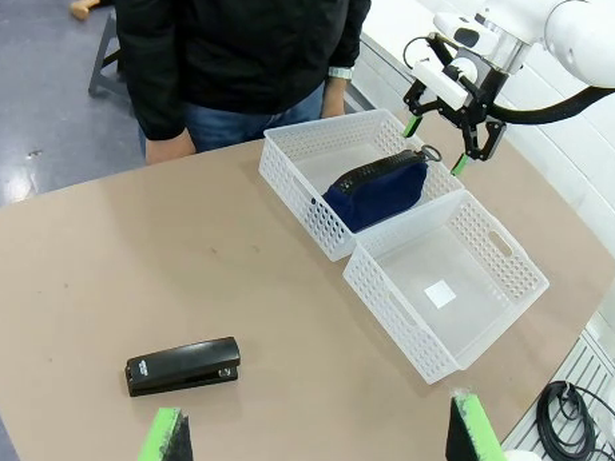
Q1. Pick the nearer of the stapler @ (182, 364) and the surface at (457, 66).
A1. The stapler @ (182, 364) is closest.

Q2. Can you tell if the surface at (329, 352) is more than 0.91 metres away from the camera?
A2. No

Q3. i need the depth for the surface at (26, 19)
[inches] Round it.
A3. Somewhere near 89 inches.

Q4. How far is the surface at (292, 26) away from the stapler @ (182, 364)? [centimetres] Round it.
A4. Roughly 49 centimetres.

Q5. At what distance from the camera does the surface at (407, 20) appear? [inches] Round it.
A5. Its depth is about 57 inches.

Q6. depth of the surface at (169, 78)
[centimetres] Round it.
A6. Close to 65 centimetres.

